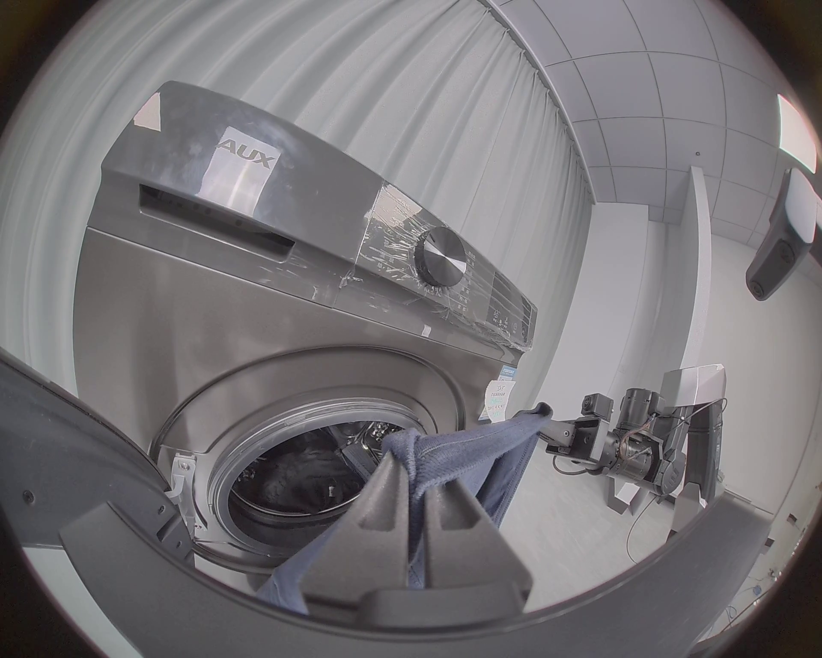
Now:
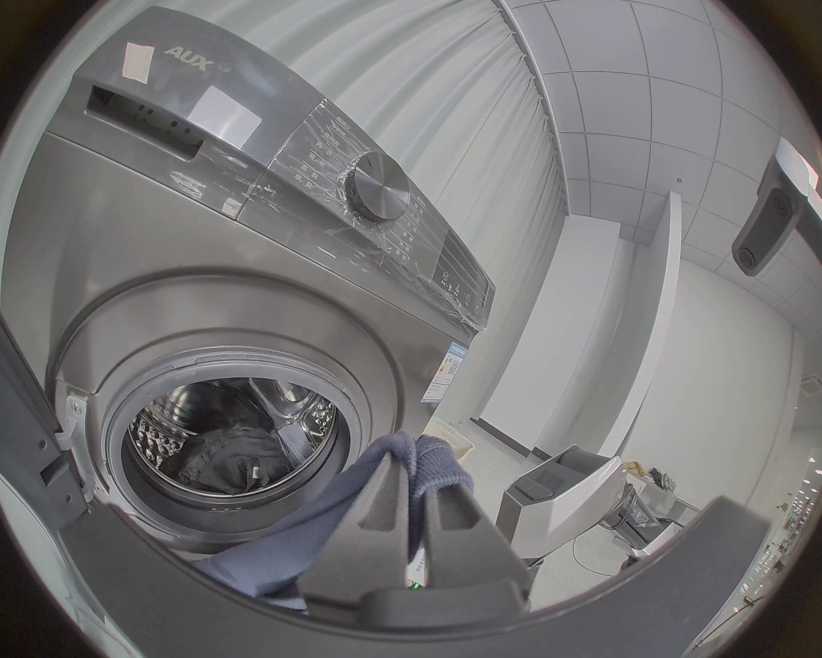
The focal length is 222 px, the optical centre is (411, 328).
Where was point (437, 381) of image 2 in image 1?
[491, 401]
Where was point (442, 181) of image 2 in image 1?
[469, 196]
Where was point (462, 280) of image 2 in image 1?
[510, 313]
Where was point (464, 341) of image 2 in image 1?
[513, 362]
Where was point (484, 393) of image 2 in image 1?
[529, 396]
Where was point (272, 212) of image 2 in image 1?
[361, 296]
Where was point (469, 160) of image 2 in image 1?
[491, 170]
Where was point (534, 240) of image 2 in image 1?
[563, 236]
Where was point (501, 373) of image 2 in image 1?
[544, 375]
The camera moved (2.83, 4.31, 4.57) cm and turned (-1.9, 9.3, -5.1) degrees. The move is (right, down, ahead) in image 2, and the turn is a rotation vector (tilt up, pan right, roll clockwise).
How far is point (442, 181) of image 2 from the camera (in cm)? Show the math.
In image 1: (469, 196)
Lens distortion: too large to triangulate
Depth ≈ 87.1 cm
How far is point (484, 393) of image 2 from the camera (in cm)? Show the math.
In image 1: (529, 396)
Lens distortion: too large to triangulate
Depth ≈ 224.3 cm
